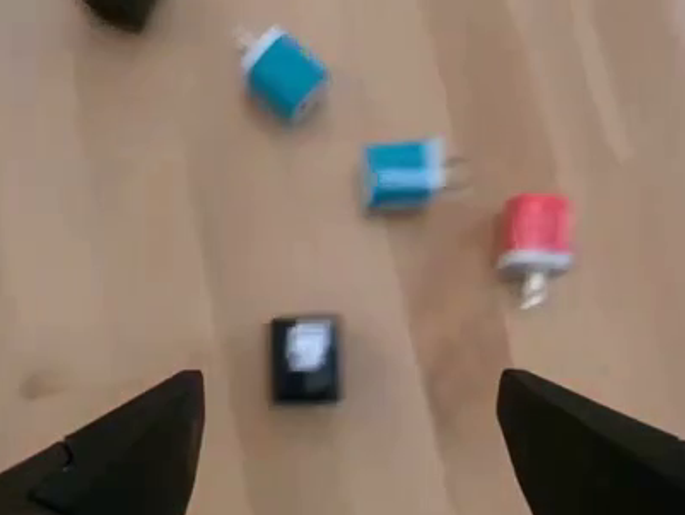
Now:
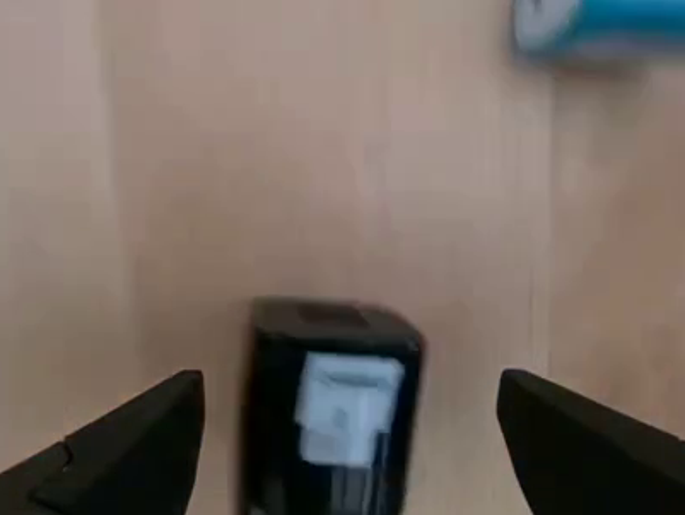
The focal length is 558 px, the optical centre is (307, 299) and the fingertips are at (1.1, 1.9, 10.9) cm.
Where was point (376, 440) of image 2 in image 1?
[322, 356]
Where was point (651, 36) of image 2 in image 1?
[404, 199]
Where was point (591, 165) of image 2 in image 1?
[410, 253]
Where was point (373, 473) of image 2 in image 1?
[323, 371]
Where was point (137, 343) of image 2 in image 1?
[219, 347]
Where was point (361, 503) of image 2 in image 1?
[321, 381]
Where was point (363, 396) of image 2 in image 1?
[315, 338]
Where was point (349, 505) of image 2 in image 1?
[314, 386]
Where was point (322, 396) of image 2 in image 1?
[296, 342]
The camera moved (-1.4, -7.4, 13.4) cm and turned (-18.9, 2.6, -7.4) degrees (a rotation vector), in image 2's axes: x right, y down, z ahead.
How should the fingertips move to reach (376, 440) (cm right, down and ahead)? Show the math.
Same point in image 1: (322, 356)
Lens distortion: small
With the camera's turn undone = (322, 356) rotated by (18.9, -2.6, 7.4) degrees = (301, 170)
Disparity in y = 170 − 440 = -270 px
Pixels from centre = 170 − 299 = -129 px
Depth = (focal length × move down − pixels from centre × move ahead) / disparity = (558 × (-7.4) − (-129) × 13.4) / (-270) = (-4129.2 − (-1728.6)) / (-270) = -2400.6 / (-270) = 8.9 cm
Right of the camera = (x − centre x) × depth / focal length = (376 − 307) × 8.9 / 558 = 1.1 cm
Down from the camera = (y − centre y) × depth / focal length = (440 − 299) × 8.9 / 558 = 2.2 cm
Offset = (right, down, depth) − fingertips = (1.1, 2.2, 8.9) − (1.1, 1.9, 10.9) = (0.0, 0.3, -2.0) cm
Between the fingers? yes
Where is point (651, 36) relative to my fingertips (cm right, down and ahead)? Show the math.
Same point in image 1: (404, 199)
Lens distortion: small
With the camera's turn undone = (404, 199) rotated by (18.9, -2.6, 7.4) degrees = (414, 5)
Disparity in x = 414 − 651 = -237 px
Pixels from centre = 414 − 307 = 107 px
Depth = (focal length × move right − pixels from centre × move ahead) / disparity = (558 × (-1.4) − 107 × 13.4) / (-237) = (-781.2 − 1433.8) / (-237) = -2215 / (-237) = 9.3 cm
Right of the camera = (x − centre x) × depth / focal length = (651 − 307) × 9.3 / 558 = 5.7 cm
Down from the camera = (y − centre y) × depth / focal length = (36 − 299) × 9.3 / 558 = -4.4 cm
Offset = (right, down, depth) − fingertips = (5.7, -4.4, 9.3) − (1.1, 1.9, 10.9) = (4.6, -6.3, -1.6) cm
Between the fingers? no
